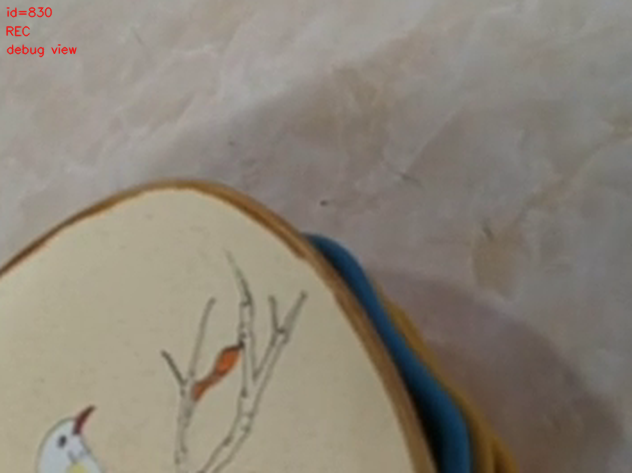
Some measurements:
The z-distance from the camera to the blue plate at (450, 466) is 16 centimetres.
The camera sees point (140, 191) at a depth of 23 centimetres.
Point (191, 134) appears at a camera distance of 33 centimetres.
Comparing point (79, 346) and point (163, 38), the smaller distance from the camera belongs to point (79, 346).
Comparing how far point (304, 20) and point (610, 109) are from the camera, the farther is point (304, 20).
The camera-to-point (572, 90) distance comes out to 26 centimetres.
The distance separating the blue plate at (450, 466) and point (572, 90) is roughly 15 centimetres.
